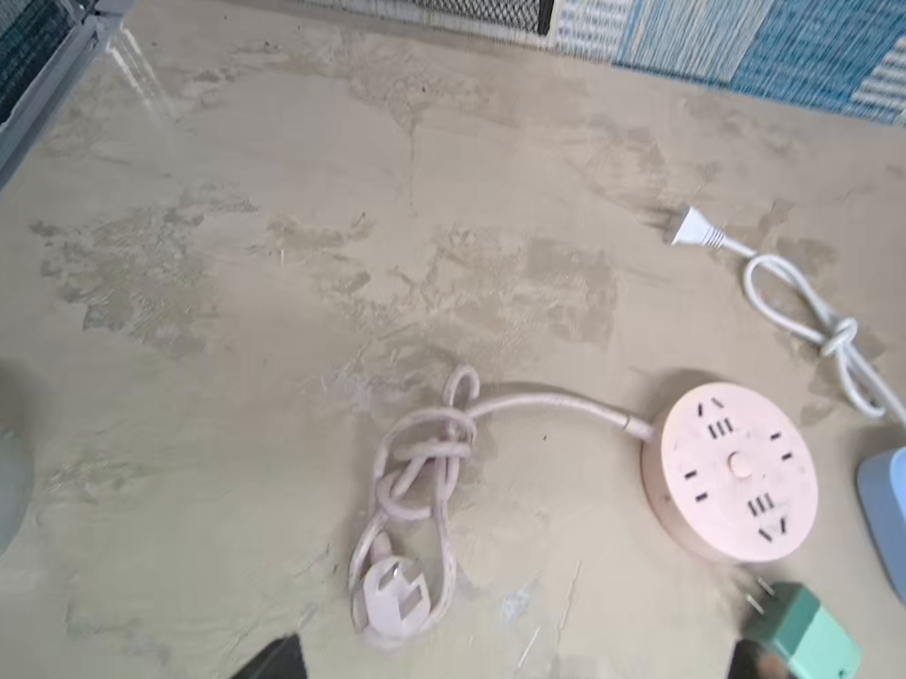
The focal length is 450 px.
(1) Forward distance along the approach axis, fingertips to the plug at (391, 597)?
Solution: ~8.3 centimetres.
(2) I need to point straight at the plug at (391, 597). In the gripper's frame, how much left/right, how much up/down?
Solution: Left by 5.7 centimetres, then down by 10.4 centimetres.
